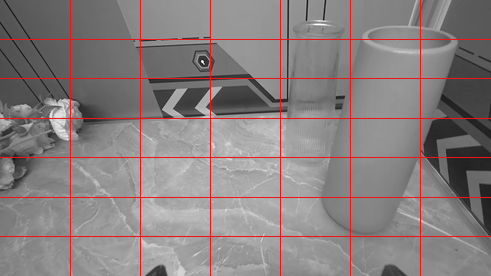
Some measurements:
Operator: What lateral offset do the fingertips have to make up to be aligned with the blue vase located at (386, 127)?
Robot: right: 4.0 inches
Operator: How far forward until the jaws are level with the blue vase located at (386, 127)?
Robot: about 4.7 inches
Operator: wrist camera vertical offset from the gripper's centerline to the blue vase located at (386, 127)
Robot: up: 0.8 inches
